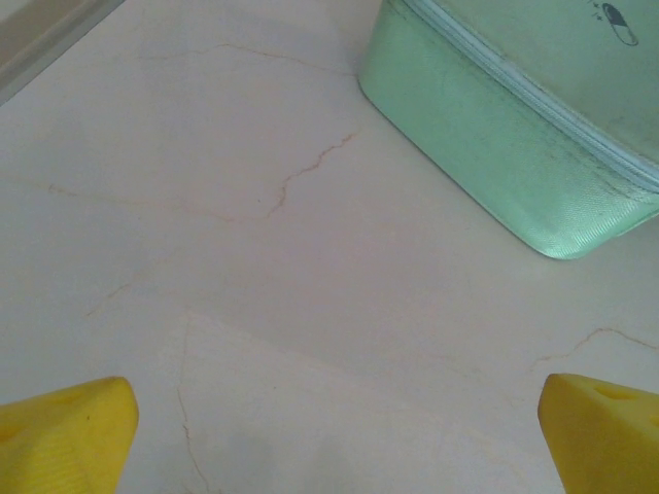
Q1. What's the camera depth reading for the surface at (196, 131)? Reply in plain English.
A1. The camera sees the surface at (196, 131) at a depth of 0.267 m.

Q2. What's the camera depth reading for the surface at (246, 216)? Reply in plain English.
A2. The camera sees the surface at (246, 216) at a depth of 0.245 m.

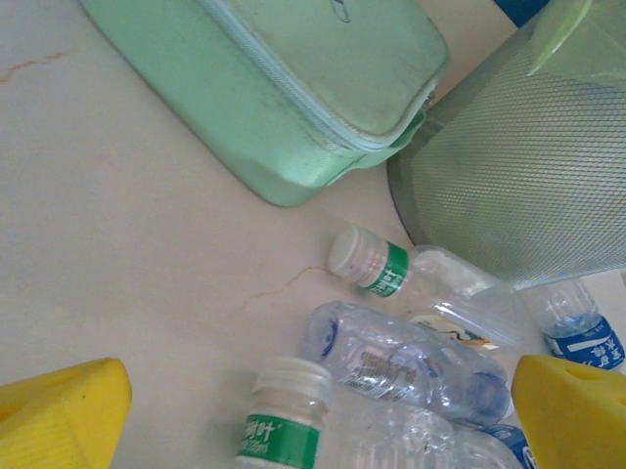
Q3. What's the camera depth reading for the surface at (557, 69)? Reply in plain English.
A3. The camera sees the surface at (557, 69) at a depth of 0.247 m.

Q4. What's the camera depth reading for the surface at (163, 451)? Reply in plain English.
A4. The camera sees the surface at (163, 451) at a depth of 0.183 m.

